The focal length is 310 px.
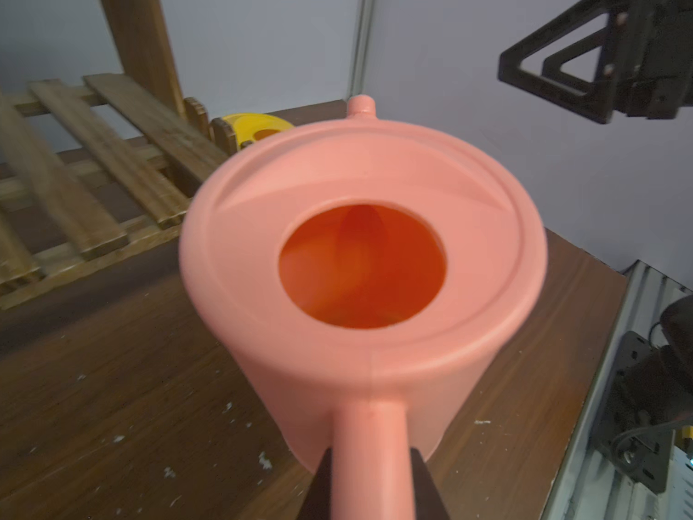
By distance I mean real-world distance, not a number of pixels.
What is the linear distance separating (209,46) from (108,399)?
20.53 inches

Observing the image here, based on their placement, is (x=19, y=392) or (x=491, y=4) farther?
(x=491, y=4)

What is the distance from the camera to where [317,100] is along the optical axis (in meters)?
0.771

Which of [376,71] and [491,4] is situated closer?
[491,4]

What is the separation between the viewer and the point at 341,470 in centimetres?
5.7

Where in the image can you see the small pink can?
(363, 265)

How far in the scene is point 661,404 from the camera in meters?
0.275

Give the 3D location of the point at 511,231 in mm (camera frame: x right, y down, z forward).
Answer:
(48, -7, 86)

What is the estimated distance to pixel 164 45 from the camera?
0.842ft

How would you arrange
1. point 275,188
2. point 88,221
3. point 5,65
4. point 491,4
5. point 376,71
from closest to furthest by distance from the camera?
point 275,188, point 88,221, point 5,65, point 491,4, point 376,71

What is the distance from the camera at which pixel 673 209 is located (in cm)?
46.5

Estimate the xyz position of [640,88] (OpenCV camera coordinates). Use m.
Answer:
(0.177, -0.097, 0.179)

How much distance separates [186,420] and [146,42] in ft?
0.952

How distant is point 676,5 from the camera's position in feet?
0.532

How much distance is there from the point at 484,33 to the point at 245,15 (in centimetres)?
43.5

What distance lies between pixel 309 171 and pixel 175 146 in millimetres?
184

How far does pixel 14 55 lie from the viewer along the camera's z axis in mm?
415

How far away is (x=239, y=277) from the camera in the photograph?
2.92 inches
